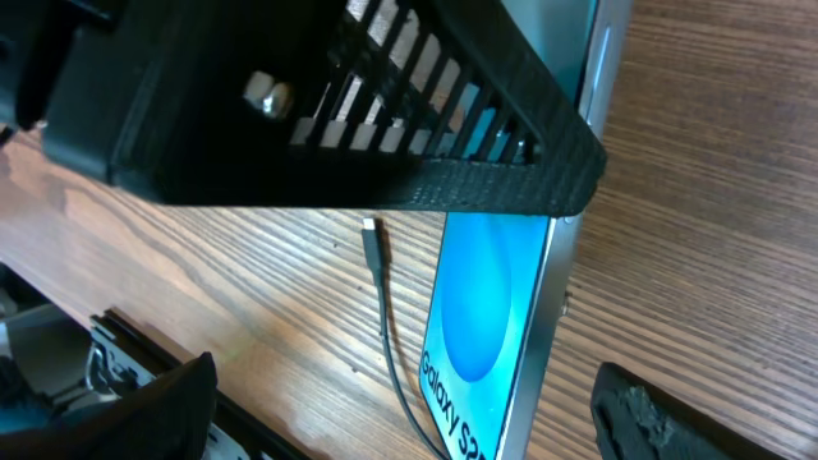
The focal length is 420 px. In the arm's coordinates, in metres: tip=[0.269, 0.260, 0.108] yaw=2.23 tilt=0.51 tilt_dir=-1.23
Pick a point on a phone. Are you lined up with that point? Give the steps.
Phone: pixel (501, 249)
Where the gripper would land: (457, 319)
Gap right in the image ≈ 0.013 m
Gap up in the image ≈ 0.025 m
Image right, in the arm's axes = (cos(yaw), sin(yaw)) = (cos(2.23), sin(2.23)) = (-0.612, 0.790)
Image up, in the arm's axes = (-sin(yaw), cos(yaw)) = (-0.790, -0.612)
Move = gap right * image right + gap up * image up = 0.013 * (-0.612, 0.790) + 0.025 * (-0.790, -0.612) = (-0.028, -0.005) m
New position = tip + move = (0.269, 0.260) + (-0.028, -0.005) = (0.241, 0.255) m
Length of the move = sqrt((-0.028)^2 + (-0.005)^2) = 0.028 m
Lined up (within 0.02 m)? 0.028 >= 0.02, so no
